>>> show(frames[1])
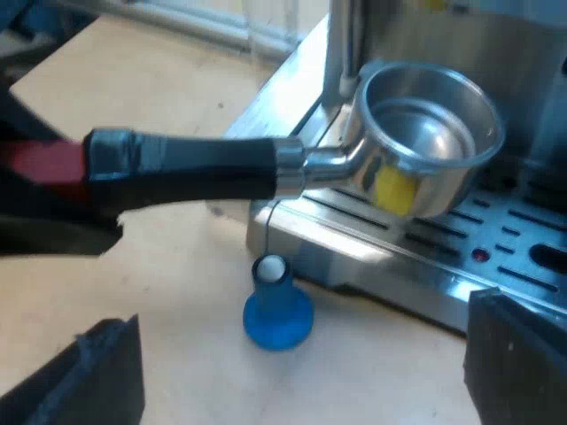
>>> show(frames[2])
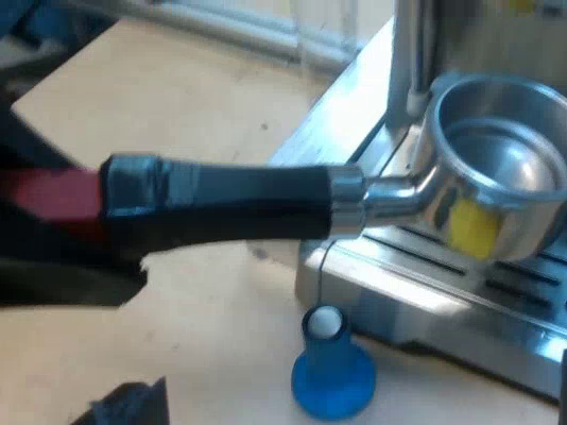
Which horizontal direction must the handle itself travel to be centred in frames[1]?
right
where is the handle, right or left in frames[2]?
left
